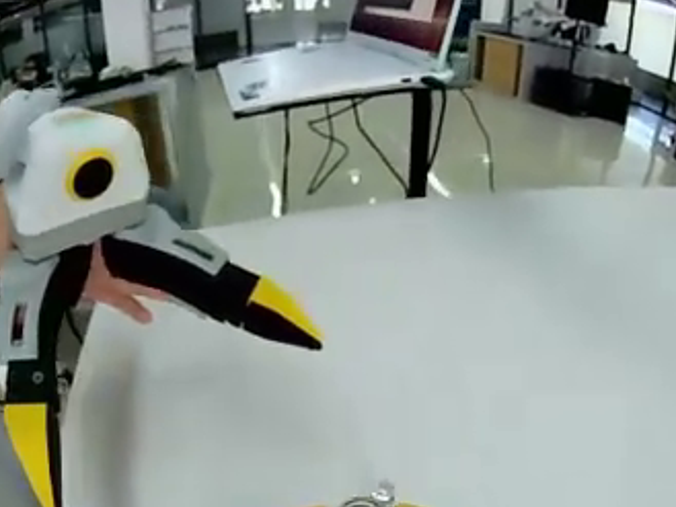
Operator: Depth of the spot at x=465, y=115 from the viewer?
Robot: about 3.72 m
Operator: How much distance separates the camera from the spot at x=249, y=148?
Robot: about 2.93 m
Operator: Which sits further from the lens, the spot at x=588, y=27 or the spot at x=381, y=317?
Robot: the spot at x=588, y=27
